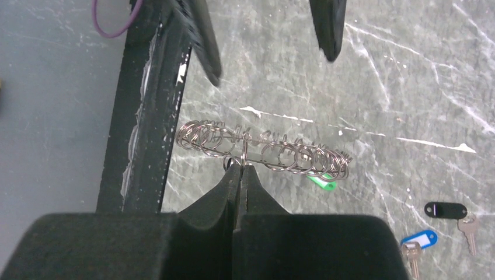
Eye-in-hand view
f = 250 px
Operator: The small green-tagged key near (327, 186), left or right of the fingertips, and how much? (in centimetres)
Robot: 11.5 right
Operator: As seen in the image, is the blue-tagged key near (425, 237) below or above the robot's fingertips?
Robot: below
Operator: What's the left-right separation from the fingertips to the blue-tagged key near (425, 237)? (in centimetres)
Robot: 24.5 right
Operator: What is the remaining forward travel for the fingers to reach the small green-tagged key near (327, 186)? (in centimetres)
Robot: 10.4
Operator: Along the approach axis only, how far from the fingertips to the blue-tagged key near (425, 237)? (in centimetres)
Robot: 3.8
